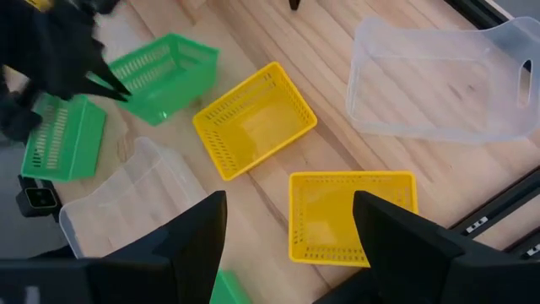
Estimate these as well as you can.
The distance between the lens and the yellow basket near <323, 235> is 0.388 m.
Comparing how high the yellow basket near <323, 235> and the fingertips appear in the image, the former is lower.
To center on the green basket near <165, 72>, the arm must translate left.
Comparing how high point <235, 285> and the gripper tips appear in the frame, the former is lower.
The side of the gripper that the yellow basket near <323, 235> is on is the right.
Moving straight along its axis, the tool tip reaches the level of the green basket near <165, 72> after 0.373 m.
